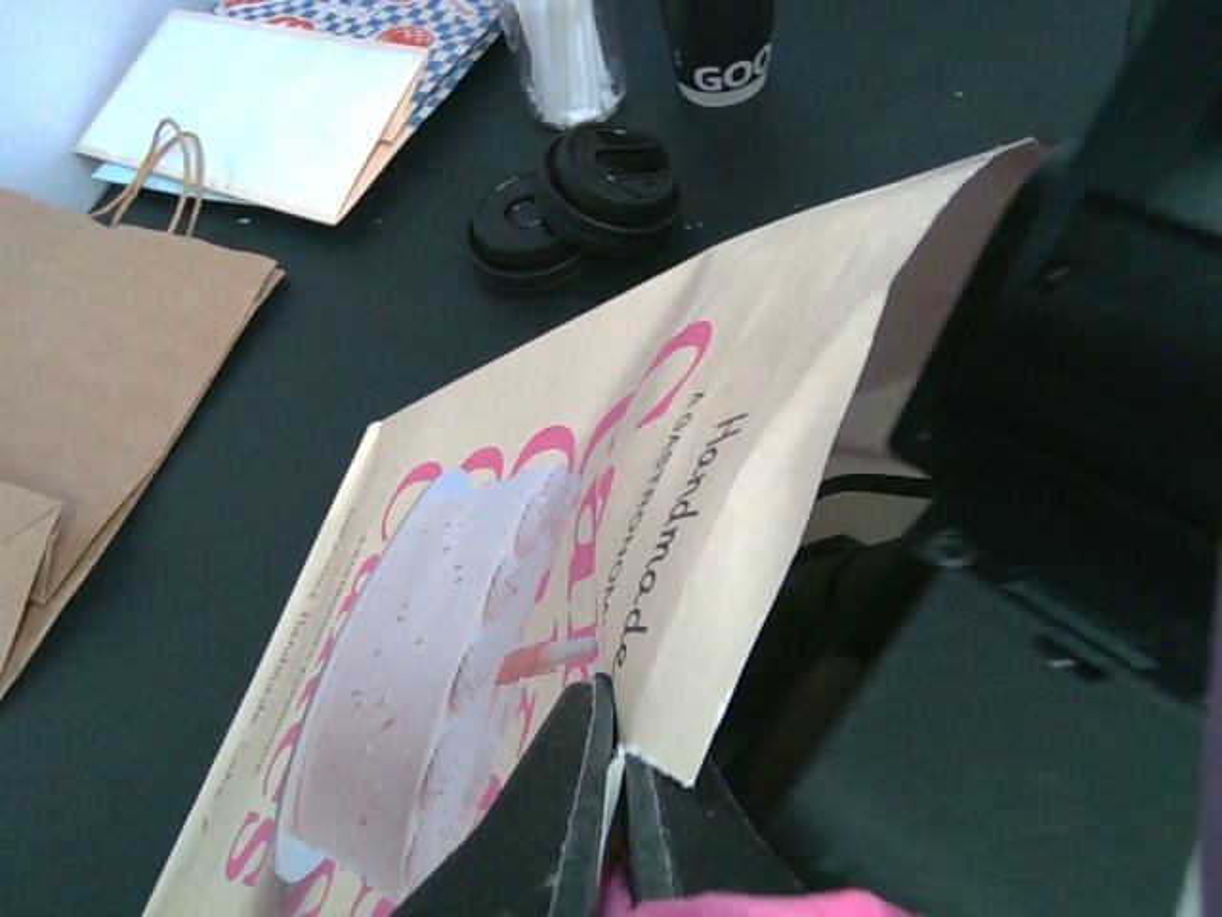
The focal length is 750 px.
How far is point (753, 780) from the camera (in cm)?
10.6
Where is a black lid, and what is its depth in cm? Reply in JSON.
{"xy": [520, 256], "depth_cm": 44.0}
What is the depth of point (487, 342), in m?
0.448
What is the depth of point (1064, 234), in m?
0.104
